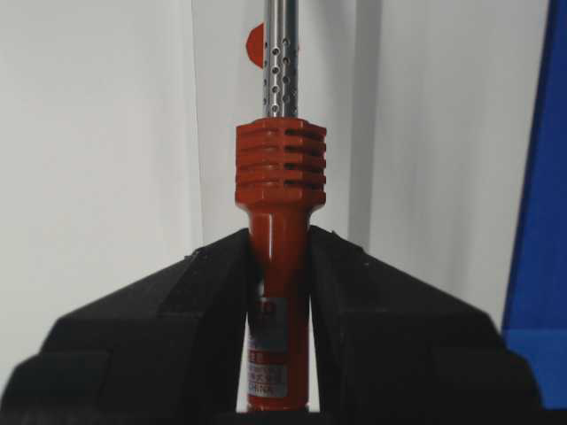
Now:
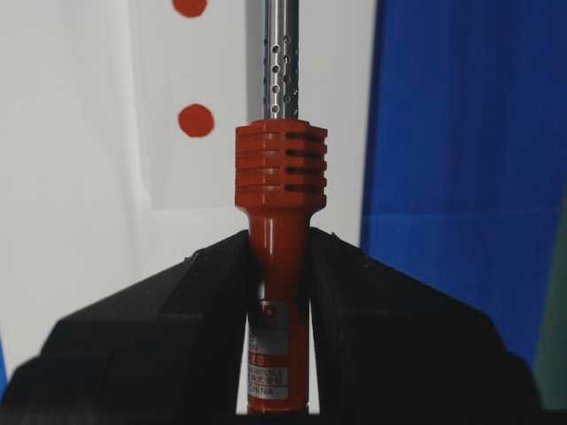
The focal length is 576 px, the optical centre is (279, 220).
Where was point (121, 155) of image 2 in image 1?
[168, 248]
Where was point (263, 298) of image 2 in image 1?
moved
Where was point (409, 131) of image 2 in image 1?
out of view
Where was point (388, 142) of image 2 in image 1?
[546, 234]
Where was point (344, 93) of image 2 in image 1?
[489, 168]
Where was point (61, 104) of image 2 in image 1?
[86, 180]
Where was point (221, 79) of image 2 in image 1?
hidden
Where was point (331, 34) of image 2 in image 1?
[478, 83]
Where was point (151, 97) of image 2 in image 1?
[211, 174]
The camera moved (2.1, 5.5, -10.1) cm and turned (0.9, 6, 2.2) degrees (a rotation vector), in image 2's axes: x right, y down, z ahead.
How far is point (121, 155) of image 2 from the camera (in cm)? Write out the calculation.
In image 1: (168, 248)
Lens distortion: small
Corrected for the turn = (168, 248) rotated by (-0.9, -6, -2.2) degrees = (105, 263)
Parallax in y = 263 - 155 = 108 px
Pixels from centre = 263 - 220 = 43 px
Depth = (focal length * move down - pixels from centre * move ahead) / parallax = (576 * 5.5 - 43 * (-10.1)) / 108 = (3168 - (-434.3)) / 108 = 3602.3 / 108 = 33.4 cm
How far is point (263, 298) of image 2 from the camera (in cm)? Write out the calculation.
In image 1: it moved, so can't triangulate
Depth by eye ~ 14.9 cm
